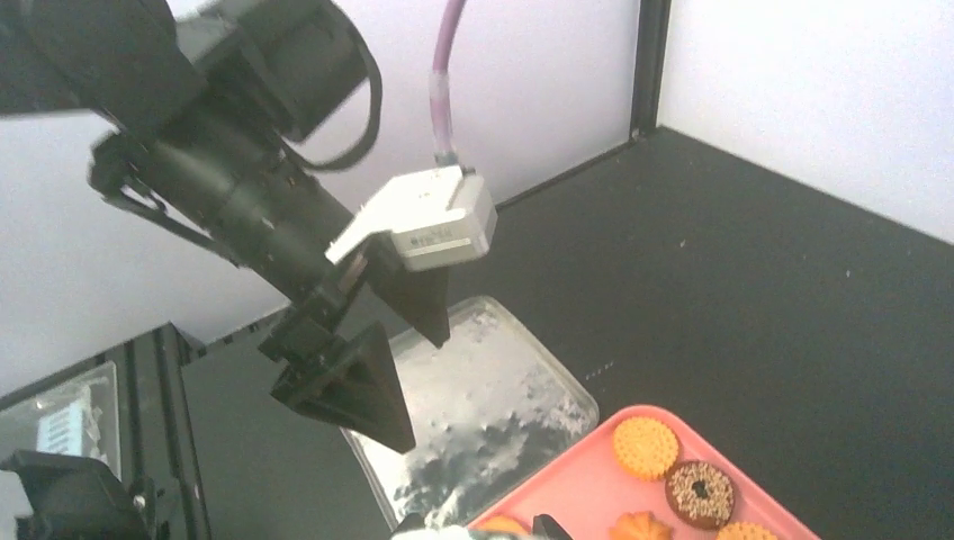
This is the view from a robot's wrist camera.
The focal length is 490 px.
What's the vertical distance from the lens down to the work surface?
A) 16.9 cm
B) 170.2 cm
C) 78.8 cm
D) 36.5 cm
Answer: D
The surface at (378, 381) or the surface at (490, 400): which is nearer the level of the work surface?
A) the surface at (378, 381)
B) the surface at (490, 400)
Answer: B
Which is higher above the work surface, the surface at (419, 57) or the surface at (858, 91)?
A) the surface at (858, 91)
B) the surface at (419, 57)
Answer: B
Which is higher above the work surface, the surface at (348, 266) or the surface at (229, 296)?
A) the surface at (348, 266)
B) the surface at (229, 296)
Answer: A
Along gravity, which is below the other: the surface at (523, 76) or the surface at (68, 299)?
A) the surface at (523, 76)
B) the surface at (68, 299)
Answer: B
